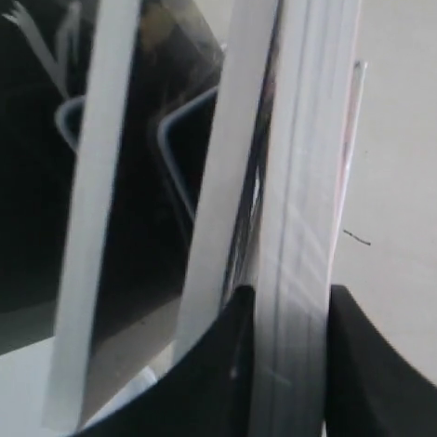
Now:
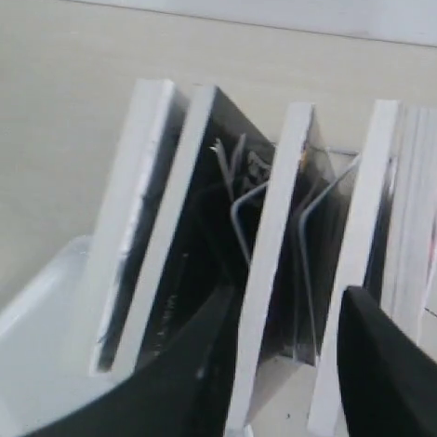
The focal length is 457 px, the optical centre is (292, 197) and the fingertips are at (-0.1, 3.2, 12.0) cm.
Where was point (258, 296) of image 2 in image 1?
[85, 241]
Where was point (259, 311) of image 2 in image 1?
[87, 260]
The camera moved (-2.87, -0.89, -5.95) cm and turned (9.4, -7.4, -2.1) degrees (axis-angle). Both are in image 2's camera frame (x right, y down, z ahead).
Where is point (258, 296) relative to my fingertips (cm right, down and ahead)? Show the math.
Same point in image 1: (85, 241)
Lens distortion: small
Without the rotation = (85, 241) rotated by (-9.4, 7.4, 2.1) degrees = (145, 308)
Disparity in x = 145 - 258 = -113 px
Pixels from centre = 145 - 292 = -147 px
Depth = (focal length * move right - pixels from centre * move ahead) / disparity = (457 * (-2.87) - (-147) * (-5.95)) / (-113) = (-1311.59 - 874.65) / (-113) = -2186.24 / (-113) = 19.3 cm
Right of the camera = (x - centre x) * depth / focal length = (258 - 292) * 19.3 / 457 = -1.4 cm
Down from the camera = (y - centre y) * depth / focal length = (296 - 197) * 19.3 / 457 = 4.2 cm
Offset = (right, down, depth) - fingertips = (-1.4, 4.2, 19.3) - (-0.1, 3.2, 12.0) = (-1.3, 1.0, 7.3) cm
Is that point where the fingertips would close? no
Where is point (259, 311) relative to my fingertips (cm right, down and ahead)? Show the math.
Same point in image 1: (87, 260)
Lens distortion: small
Without the rotation = (87, 260) rotated by (-9.4, 7.4, 2.1) degrees = (145, 327)
Disparity in x = 145 - 259 = -114 px
Pixels from centre = 145 - 292 = -147 px
Depth = (focal length * move right - pixels from centre * move ahead) / disparity = (457 * (-2.87) - (-147) * (-5.95)) / (-114) = (-1311.59 - 874.65) / (-114) = -2186.24 / (-114) = 19.2 cm
Right of the camera = (x - centre x) * depth / focal length = (259 - 292) * 19.2 / 457 = -1.4 cm
Down from the camera = (y - centre y) * depth / focal length = (311 - 197) * 19.2 / 457 = 4.8 cm
Offset = (right, down, depth) - fingertips = (-1.4, 4.8, 19.2) - (-0.1, 3.2, 12.0) = (-1.3, 1.6, 7.2) cm
Is that point where the fingertips would close? no
